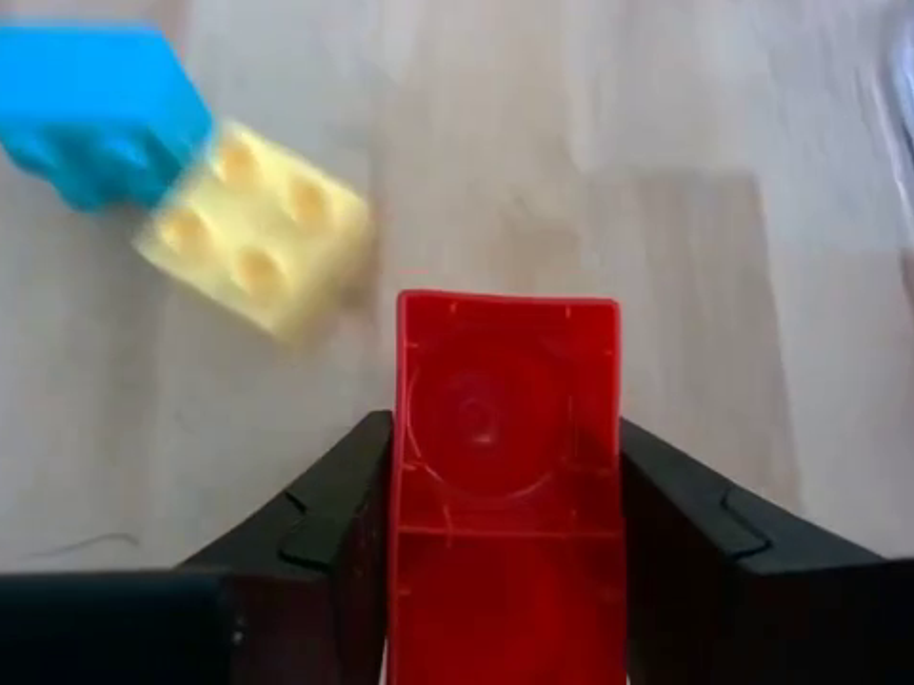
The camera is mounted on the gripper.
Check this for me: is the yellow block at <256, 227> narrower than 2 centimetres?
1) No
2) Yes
1) No

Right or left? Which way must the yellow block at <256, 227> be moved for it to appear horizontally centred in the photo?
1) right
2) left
1) right

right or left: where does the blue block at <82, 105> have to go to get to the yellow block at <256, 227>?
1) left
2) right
2) right

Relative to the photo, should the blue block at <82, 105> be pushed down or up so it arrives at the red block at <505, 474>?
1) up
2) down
2) down

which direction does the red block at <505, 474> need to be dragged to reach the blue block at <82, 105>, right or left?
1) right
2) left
2) left

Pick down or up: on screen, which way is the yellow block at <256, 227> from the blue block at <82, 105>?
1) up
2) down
2) down

